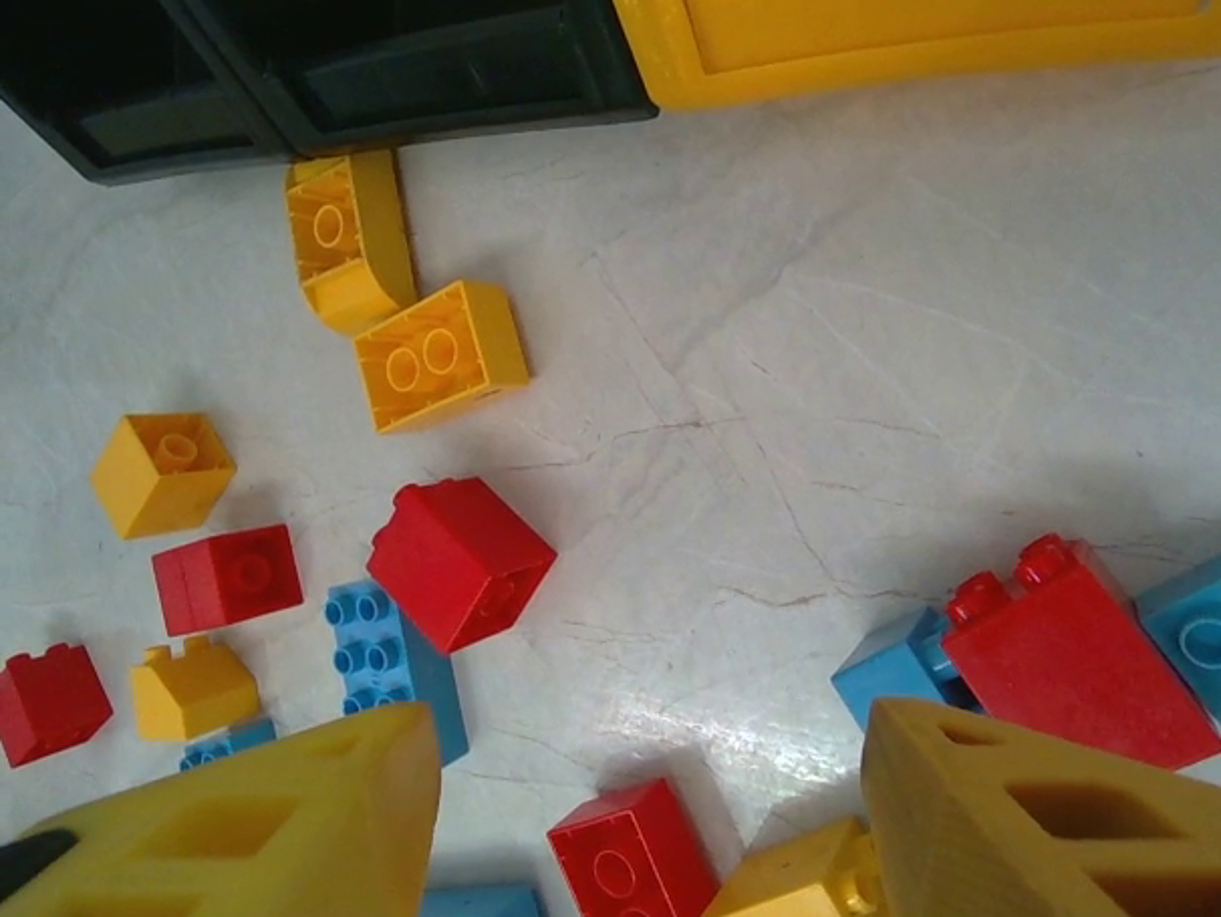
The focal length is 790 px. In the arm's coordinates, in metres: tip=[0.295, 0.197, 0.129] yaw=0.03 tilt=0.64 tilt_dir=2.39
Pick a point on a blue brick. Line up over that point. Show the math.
Blue brick: at (387, 664)
Going straight down, the gripper lands at: (867, 576)
Gap right in the picture ≈ -0.143 m
Gap up in the picture ≈ -0.035 m
Picture right, in the arm's axes = (cos(yaw), sin(yaw)) = (cos(0.03), sin(0.03)) = (1.000, 0.030)
Picture up, in the arm's axes = (-sin(yaw), cos(yaw)) = (-0.030, 1.000)
Move = gap right × picture right + gap up × picture up = -0.143 × (1.000, 0.030) + (-0.035) × (-0.030, 1.000) = (-0.142, -0.039) m
Target = tip + move = (0.295, 0.197) + (-0.142, -0.039) = (0.153, 0.158) m
Distance to move = √((-0.142)² + (-0.039)²) = 0.147 m
Lined up before the move (within 0.02 m)? 0.147 ≥ 0.02, so no
